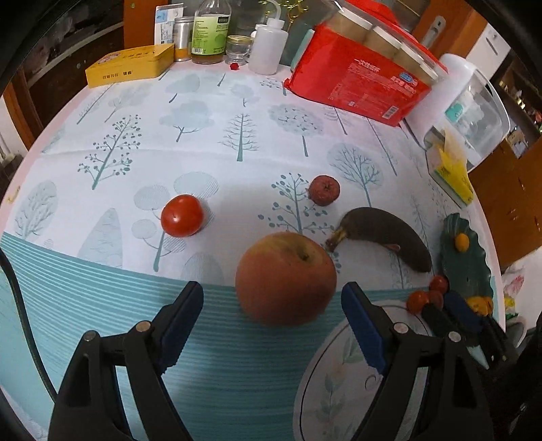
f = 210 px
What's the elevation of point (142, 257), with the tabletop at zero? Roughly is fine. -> 0 inches.
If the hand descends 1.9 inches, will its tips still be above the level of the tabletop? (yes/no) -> No.
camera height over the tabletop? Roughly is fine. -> 7 inches.
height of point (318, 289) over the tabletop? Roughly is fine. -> 2 inches.
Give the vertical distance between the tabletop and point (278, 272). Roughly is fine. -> 2 inches.
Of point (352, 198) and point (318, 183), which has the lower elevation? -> Point (352, 198).
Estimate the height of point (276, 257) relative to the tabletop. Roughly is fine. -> 2 inches.
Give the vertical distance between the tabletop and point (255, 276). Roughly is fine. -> 2 inches.
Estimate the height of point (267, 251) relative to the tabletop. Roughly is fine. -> 2 inches.
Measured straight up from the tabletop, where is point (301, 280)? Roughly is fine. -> 2 inches.
